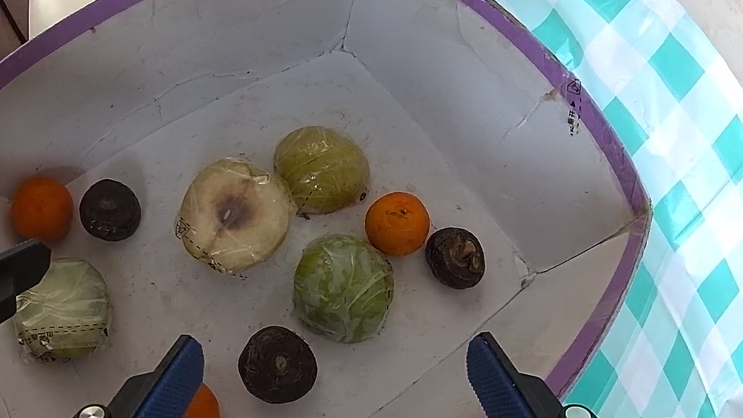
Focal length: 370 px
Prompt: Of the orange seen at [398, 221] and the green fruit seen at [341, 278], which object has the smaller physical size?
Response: the orange

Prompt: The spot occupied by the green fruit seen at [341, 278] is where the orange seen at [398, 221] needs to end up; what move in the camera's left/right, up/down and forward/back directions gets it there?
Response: 3.2 cm left, 3.0 cm down, 1.8 cm back

